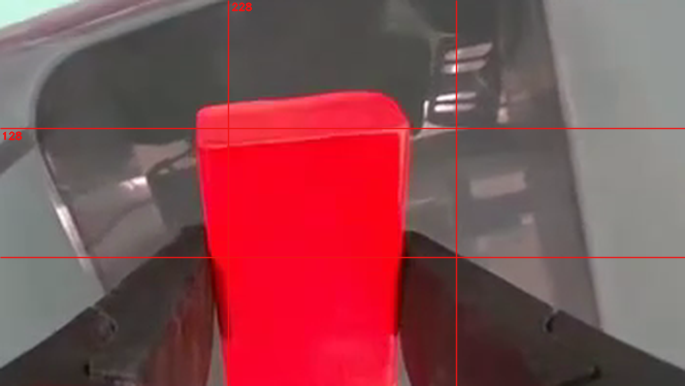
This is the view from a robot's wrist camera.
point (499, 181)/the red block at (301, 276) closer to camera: red block at (301, 276)
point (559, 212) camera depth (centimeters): 17.0
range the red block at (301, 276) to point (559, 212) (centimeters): 9.1
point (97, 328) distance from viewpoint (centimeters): 6.7
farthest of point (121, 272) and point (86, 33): point (121, 272)
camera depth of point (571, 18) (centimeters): 15.0
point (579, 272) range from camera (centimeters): 17.7
